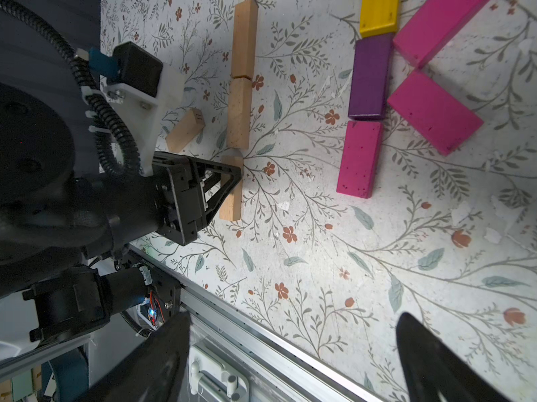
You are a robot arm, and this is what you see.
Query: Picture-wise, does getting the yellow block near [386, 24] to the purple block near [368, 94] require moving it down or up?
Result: down
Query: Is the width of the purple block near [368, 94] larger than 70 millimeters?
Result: no
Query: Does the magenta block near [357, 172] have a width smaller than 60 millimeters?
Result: yes
